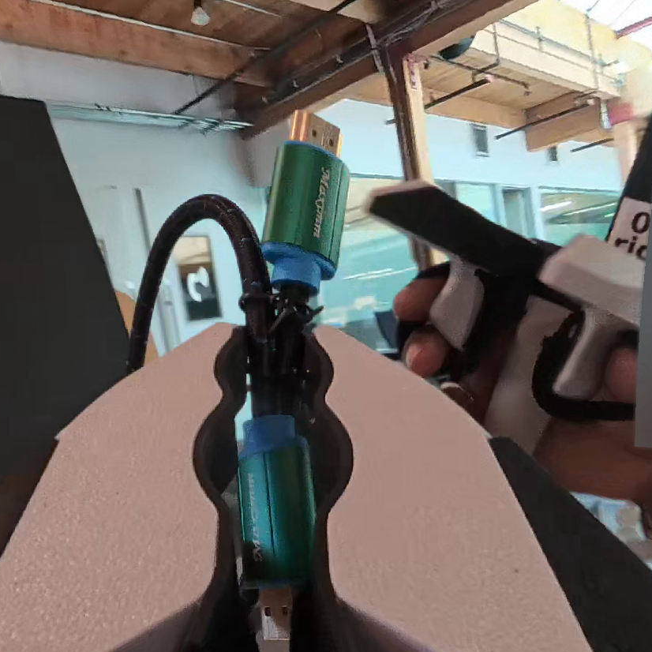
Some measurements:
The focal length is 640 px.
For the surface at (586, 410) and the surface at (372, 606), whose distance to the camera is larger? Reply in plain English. The surface at (586, 410) is the more distant one.
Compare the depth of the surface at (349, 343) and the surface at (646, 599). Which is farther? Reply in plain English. The surface at (349, 343), it's more distant.
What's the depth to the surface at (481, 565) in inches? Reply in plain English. About 2.9 inches.
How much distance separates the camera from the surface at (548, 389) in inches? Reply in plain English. I'd say 7.8 inches.
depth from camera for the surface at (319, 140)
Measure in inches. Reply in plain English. The surface at (319, 140) sits about 5.9 inches away.
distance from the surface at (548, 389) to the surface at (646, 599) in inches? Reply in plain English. My estimate is 5.2 inches.
